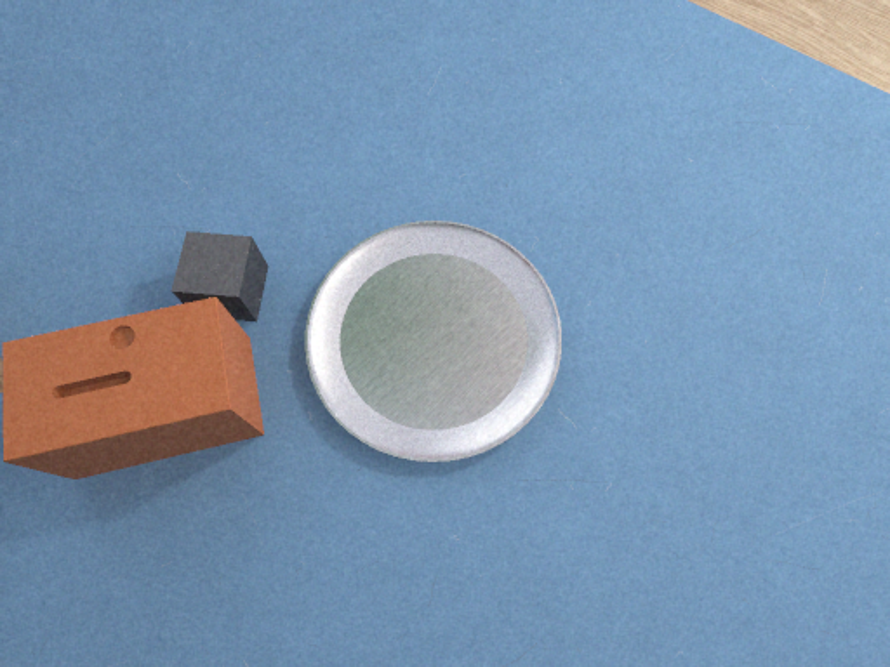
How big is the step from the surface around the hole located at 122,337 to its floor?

0.2 in

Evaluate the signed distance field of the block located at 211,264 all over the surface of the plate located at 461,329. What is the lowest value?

1.4 in

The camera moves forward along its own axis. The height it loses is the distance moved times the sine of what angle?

70 degrees

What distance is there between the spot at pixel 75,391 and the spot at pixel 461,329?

8.9 in

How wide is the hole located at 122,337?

0.5 in

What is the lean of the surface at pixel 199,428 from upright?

0 degrees

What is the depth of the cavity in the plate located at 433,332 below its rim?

0.3 in

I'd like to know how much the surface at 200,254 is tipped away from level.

0 degrees

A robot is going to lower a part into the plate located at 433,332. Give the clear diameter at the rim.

6.4 in

